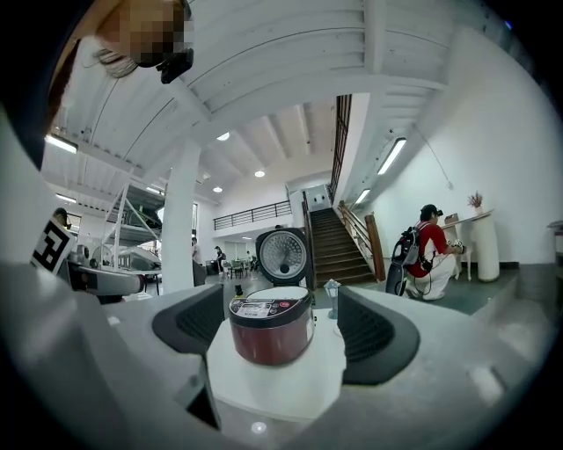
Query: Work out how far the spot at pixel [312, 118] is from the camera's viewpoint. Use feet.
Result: 14.2 feet
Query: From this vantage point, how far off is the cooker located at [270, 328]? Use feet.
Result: 0.9 feet
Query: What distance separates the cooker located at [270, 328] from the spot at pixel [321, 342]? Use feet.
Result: 0.9 feet
